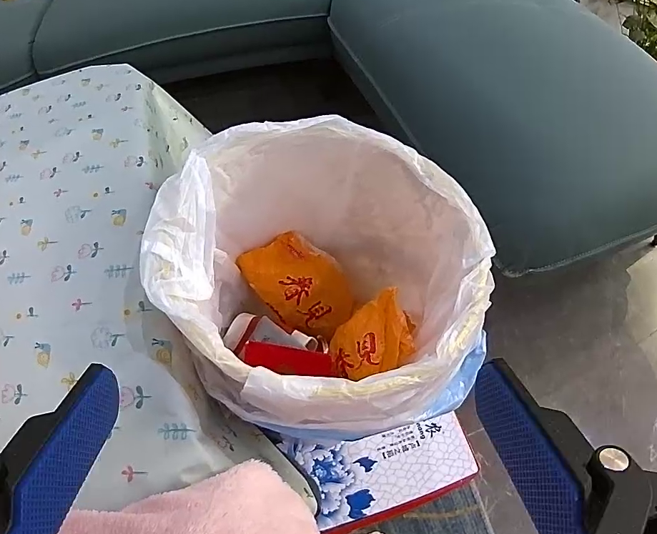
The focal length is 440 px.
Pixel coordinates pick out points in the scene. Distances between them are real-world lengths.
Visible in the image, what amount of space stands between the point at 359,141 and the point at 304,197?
0.277 feet

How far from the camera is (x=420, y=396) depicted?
10.66 inches

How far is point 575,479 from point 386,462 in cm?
44.0

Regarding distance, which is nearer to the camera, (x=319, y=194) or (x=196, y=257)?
(x=196, y=257)

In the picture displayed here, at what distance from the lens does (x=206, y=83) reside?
46.97 inches

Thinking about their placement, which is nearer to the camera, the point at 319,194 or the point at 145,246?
the point at 145,246

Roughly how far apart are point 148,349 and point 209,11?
2.646ft

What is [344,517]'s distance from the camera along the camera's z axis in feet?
1.41

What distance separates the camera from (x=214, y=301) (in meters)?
0.31

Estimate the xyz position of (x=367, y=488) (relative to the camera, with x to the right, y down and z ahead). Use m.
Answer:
(0.046, 0.247, 0.451)

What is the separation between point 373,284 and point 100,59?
0.75 m

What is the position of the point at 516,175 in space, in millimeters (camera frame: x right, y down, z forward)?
(237, -111, 513)

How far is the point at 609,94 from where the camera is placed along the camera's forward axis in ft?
1.97

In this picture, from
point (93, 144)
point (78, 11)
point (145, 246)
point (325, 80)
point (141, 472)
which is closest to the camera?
point (141, 472)

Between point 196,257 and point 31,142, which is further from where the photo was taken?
point 31,142

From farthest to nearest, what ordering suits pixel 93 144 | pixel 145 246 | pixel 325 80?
pixel 325 80
pixel 93 144
pixel 145 246

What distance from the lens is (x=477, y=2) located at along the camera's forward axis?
2.415ft

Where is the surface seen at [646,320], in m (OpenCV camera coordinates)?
(0.765, 0.137, 0.860)

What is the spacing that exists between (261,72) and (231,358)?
1.18 m

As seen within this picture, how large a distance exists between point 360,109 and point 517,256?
784mm

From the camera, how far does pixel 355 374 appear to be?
392 millimetres

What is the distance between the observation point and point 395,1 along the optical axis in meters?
0.74

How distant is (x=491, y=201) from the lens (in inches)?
20.87
